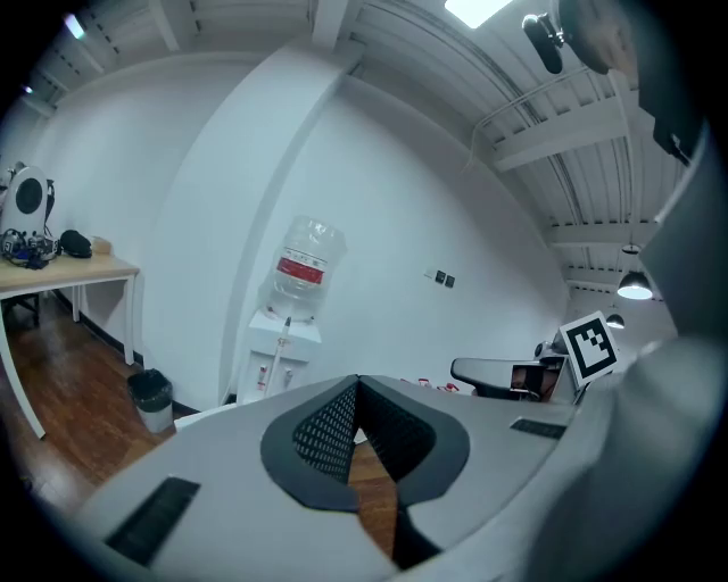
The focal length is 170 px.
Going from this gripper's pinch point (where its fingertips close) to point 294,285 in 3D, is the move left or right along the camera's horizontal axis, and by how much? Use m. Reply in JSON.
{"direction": "left", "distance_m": 0.277}

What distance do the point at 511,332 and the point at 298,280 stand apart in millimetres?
2702

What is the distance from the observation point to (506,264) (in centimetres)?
168.6

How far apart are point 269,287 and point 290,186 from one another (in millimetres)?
676

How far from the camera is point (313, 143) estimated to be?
930 millimetres

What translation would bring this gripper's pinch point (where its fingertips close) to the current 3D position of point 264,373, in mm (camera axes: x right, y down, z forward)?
(-415, 303, 510)

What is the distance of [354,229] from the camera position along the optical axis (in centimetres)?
109.0

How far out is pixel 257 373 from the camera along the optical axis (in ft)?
2.007

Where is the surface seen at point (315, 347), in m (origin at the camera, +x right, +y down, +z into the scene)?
(-0.192, 0.245, 0.681)

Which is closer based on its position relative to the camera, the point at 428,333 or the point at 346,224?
the point at 346,224

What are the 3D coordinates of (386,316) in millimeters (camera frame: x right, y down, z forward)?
(178, 204, 1232)

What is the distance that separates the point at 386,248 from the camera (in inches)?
46.33

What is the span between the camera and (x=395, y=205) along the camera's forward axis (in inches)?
45.82

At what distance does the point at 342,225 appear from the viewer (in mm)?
1064

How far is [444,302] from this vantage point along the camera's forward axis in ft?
4.593

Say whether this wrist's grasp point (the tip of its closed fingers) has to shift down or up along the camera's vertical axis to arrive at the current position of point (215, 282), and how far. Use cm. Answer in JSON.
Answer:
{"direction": "up", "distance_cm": 8.3}

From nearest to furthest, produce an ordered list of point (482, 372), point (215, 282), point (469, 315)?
1. point (482, 372)
2. point (215, 282)
3. point (469, 315)

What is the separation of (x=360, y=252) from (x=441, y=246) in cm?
72.4

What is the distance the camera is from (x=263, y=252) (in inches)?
36.54

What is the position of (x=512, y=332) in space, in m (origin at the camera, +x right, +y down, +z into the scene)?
(2.103, 0.614, 1.904)

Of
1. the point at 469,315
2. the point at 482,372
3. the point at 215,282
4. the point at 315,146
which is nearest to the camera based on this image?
the point at 482,372

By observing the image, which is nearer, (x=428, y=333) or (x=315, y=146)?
(x=315, y=146)

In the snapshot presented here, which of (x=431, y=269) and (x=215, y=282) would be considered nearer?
(x=215, y=282)

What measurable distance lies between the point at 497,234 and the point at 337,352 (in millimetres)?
2050

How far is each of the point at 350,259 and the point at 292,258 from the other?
1.652 ft

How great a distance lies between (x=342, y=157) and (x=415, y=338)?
146.9 cm

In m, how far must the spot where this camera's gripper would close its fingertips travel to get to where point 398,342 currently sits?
1.273
